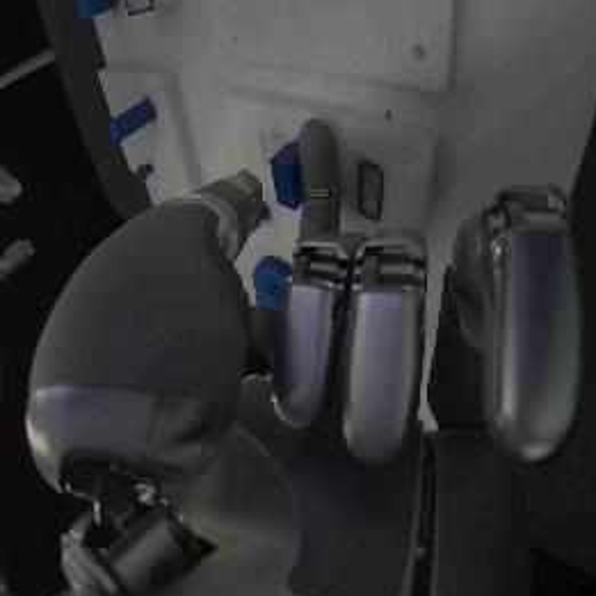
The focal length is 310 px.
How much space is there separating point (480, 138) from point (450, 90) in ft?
0.054

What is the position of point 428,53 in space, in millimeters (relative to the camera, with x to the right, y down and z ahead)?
(41, -55, 75)

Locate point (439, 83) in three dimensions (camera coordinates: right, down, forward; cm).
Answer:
(4.5, -4.9, 7.9)

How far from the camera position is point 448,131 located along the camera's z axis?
0.093 meters

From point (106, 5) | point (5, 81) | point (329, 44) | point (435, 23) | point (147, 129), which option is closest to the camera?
point (435, 23)

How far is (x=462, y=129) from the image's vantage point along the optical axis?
3.54 inches

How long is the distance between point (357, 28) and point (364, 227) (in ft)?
0.217

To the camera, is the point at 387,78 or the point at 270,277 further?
the point at 270,277

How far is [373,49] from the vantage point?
0.084 meters

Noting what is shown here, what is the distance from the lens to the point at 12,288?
78.8 centimetres

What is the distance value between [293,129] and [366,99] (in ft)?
0.116

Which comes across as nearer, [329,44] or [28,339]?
[329,44]

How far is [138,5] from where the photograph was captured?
12.0 cm

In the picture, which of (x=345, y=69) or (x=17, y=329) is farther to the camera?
(x=17, y=329)

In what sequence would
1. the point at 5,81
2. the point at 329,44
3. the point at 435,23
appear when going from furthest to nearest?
1. the point at 5,81
2. the point at 329,44
3. the point at 435,23

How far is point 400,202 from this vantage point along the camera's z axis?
0.369 feet

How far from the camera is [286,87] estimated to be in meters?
0.124

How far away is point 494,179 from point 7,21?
1.385 m

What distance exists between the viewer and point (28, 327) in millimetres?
821

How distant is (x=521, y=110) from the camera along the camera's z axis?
0.074 meters

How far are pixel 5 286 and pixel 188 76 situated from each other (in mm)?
1118

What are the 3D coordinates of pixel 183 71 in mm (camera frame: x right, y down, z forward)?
(-71, -111, 161)

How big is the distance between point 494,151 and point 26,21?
1385 millimetres
